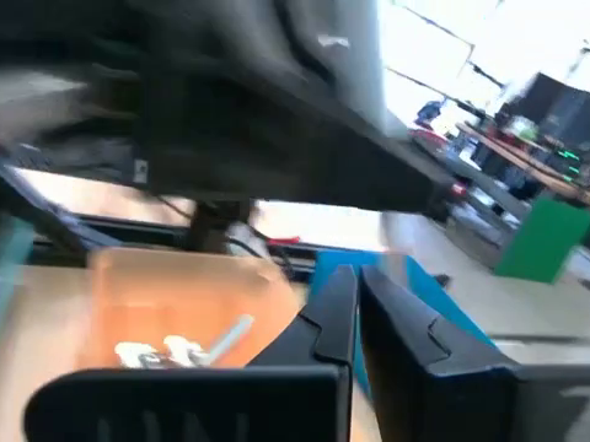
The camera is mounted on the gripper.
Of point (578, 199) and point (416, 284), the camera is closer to point (416, 284).
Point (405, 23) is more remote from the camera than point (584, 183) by 0.85 m.
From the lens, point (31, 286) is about 0.40 m away.
